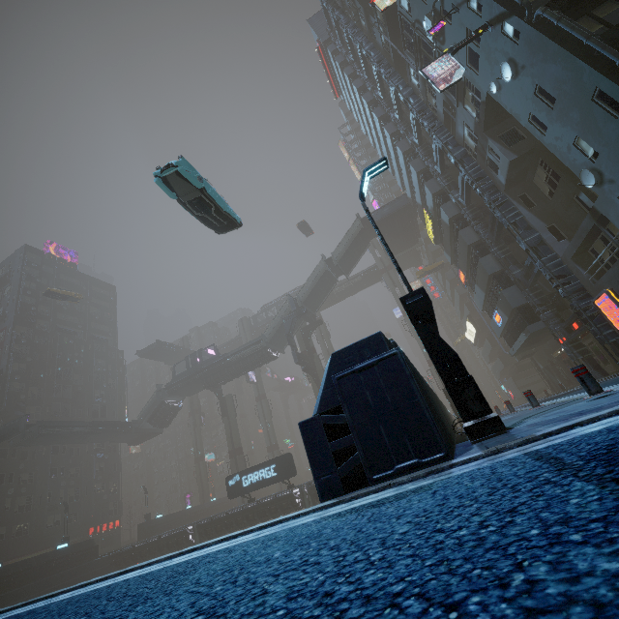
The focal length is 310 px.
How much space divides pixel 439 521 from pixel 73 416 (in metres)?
64.6

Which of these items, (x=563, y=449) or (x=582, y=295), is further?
(x=582, y=295)

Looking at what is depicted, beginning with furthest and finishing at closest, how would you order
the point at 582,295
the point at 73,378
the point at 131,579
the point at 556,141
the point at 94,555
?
the point at 73,378 > the point at 94,555 > the point at 582,295 > the point at 556,141 > the point at 131,579

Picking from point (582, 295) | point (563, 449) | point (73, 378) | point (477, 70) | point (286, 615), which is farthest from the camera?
point (73, 378)

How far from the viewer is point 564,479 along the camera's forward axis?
4.77 ft

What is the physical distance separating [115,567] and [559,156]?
54406 millimetres

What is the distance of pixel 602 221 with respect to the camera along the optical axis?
1498cm

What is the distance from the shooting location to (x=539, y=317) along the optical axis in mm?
21500

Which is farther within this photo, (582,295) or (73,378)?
(73,378)

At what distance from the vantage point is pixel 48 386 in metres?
48.5

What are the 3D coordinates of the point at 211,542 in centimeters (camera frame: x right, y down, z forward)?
(-137, 325, 432)

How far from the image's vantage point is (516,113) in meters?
16.4

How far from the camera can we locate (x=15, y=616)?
13.0 feet

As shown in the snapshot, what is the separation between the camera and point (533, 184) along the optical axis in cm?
2078

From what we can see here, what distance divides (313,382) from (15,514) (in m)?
41.1

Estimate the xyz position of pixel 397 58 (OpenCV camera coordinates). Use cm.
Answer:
(828, -2373, 2927)

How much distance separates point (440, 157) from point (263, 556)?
1121 inches

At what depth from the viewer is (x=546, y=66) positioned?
1313cm

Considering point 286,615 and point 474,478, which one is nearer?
point 286,615

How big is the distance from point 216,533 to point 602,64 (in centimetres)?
4297

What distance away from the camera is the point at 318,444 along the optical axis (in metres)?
4.80

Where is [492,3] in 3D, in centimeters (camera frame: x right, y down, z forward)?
(845, -1412, 1427)

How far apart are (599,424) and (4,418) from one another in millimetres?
59452
